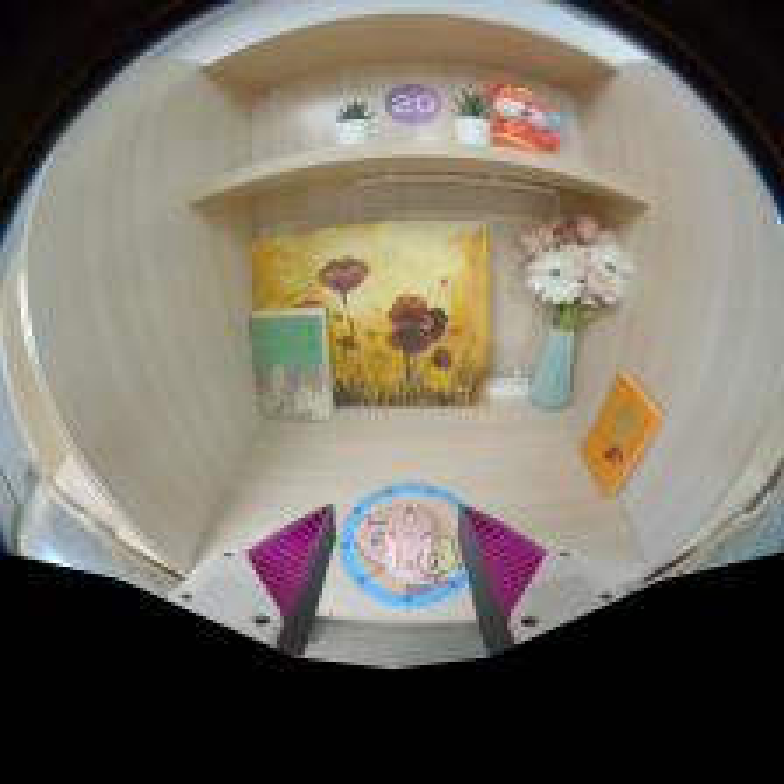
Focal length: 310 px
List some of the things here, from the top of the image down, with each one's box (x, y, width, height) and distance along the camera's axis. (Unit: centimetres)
1. pink and white flower bouquet: [518, 214, 116, 118], 42.2 cm
2. yellow flower painting: [252, 220, 234, 186], 59.2 cm
3. green book: [252, 304, 80, 116], 61.0 cm
4. light blue vase: [528, 326, 46, 87], 58.3 cm
5. orange book: [581, 371, 84, 126], 41.9 cm
6. white power strip: [486, 378, 42, 21], 69.6 cm

